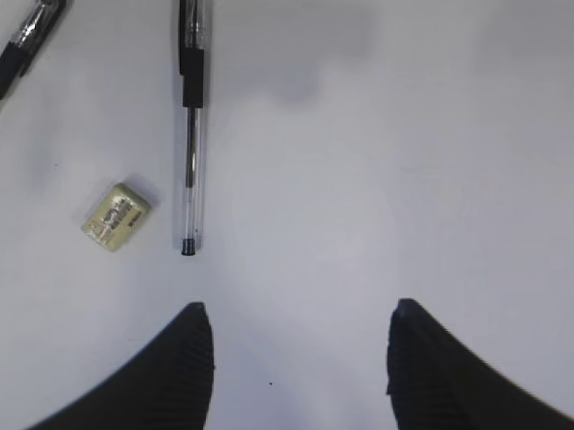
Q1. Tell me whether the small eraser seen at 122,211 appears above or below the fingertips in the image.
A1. above

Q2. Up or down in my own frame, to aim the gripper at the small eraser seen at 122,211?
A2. down

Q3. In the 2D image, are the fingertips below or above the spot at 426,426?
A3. above

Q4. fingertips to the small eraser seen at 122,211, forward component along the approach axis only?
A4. approximately 5.5 inches

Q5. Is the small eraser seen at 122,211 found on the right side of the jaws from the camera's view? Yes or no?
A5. no

